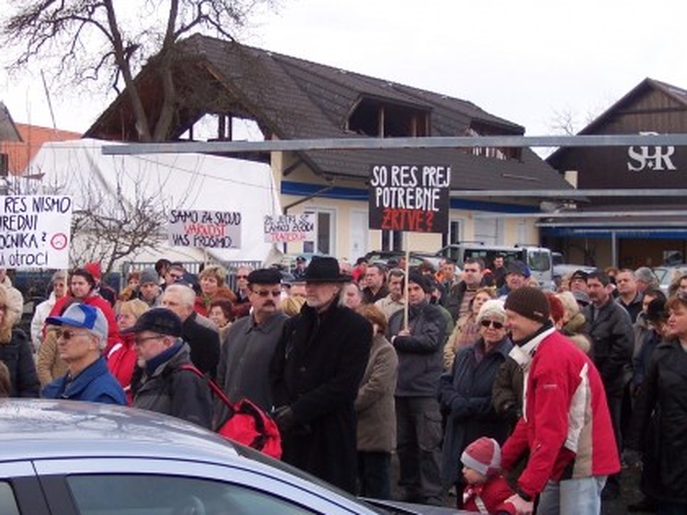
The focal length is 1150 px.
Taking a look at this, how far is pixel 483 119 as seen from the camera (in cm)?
4572

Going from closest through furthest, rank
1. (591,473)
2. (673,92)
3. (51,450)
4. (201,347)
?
(51,450) < (591,473) < (201,347) < (673,92)

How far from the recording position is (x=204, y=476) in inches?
127

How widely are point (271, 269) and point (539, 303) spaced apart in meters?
2.21

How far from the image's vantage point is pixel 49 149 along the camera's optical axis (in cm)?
1869

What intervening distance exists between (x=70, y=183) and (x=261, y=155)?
16.7 m

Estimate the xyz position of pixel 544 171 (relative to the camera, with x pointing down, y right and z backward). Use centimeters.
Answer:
(-369, 863, -4949)

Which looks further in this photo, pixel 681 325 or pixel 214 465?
pixel 681 325

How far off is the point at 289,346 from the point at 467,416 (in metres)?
1.56

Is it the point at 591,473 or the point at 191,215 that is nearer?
the point at 591,473

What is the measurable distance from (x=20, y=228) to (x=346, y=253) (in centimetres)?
2580

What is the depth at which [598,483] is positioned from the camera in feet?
19.0

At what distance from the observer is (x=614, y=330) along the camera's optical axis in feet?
31.4

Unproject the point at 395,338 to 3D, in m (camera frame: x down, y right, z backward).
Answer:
(0.63, 0.41, -9.03)

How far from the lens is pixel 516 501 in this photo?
5491 mm

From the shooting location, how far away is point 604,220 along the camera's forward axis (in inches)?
1594

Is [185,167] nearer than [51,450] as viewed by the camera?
No

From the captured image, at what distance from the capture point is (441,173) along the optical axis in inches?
488

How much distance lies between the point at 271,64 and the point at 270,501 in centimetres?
3779

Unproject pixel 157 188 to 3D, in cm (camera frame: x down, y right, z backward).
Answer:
(-118, -317, -1956)

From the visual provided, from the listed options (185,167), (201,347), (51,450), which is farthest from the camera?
(185,167)

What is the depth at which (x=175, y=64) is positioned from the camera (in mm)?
35584

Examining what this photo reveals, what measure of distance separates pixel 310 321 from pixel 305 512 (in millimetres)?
3266
